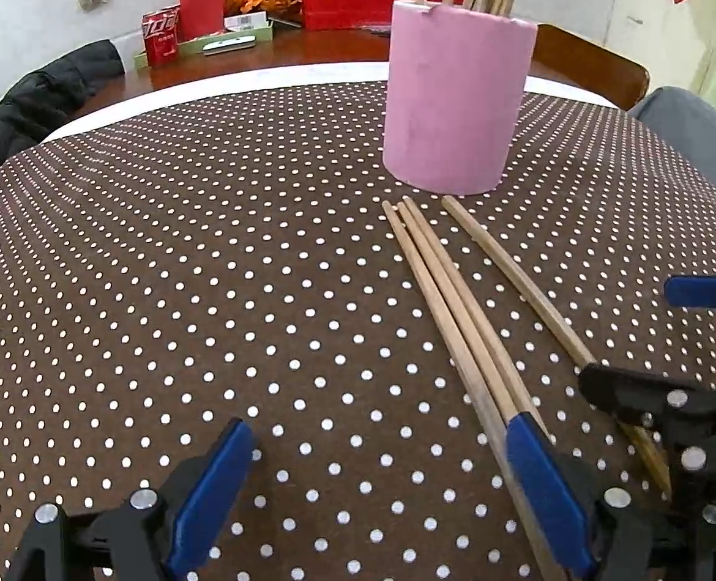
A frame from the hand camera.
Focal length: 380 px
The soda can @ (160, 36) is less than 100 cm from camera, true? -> yes
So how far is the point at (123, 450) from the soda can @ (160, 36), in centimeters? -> Roughly 71.9 cm in a straight line.
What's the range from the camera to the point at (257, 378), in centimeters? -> It's roughly 13.4 cm from the lens.
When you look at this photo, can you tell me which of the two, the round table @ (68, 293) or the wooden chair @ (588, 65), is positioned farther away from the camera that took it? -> The wooden chair, it's more distant.
